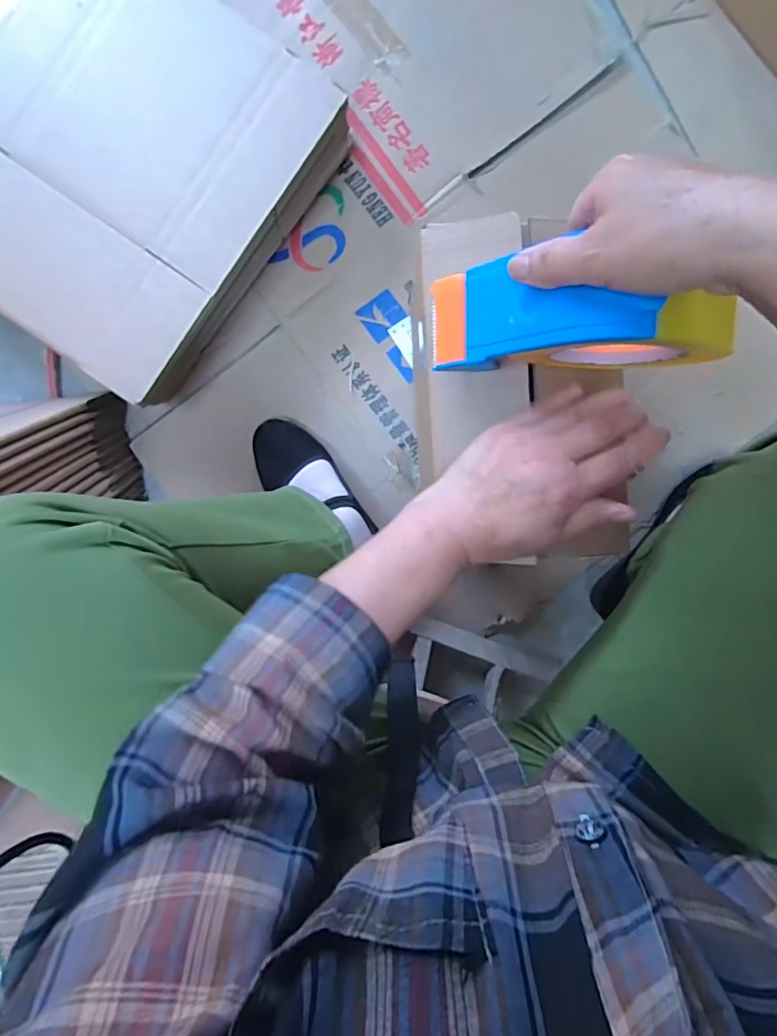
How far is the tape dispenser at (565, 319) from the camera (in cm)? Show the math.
Endpoints: (431, 315), (736, 307)
Real size: about 18.4 cm
Apparent size = sqrt((736 - 431)^2 + (315 - 307)^2) = 305 px
Focal length: about 540 px
Distance = focal length * real size / apparent size = 540 * 18.4 / 305 = 32.6 cm
